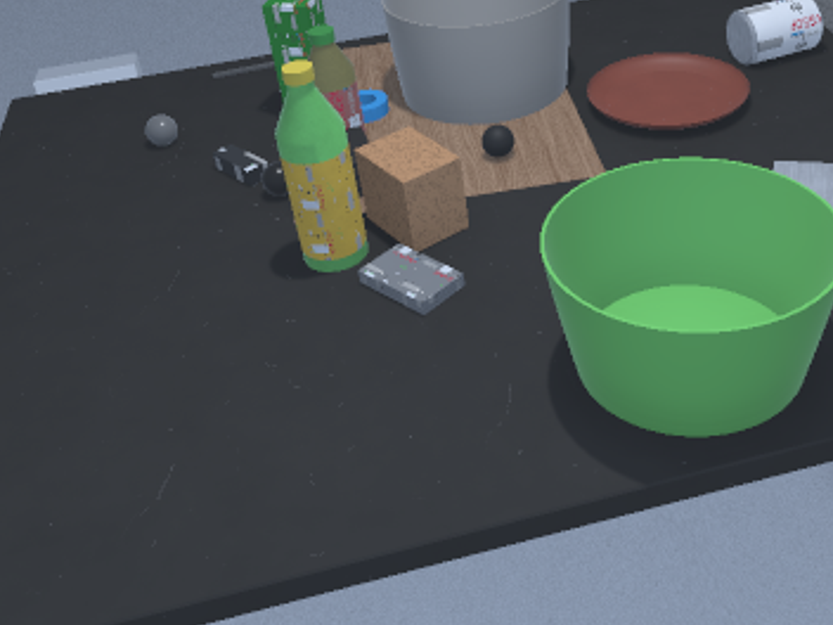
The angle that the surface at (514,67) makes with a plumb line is 4 degrees.
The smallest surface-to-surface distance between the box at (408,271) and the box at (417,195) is 9 millimeters.
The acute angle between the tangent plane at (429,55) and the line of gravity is 3 degrees.
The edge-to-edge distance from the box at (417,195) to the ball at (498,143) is 99 millimeters.
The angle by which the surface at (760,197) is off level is 81 degrees.
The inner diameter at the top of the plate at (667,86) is 203 millimeters.
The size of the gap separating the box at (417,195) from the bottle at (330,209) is 25 millimeters.
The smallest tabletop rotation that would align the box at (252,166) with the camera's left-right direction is 47 degrees.
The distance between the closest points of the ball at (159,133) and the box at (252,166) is 94 millimeters.
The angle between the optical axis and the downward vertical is 52 degrees.
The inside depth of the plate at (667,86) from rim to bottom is 16 millimeters.
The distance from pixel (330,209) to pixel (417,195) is 91 millimeters.
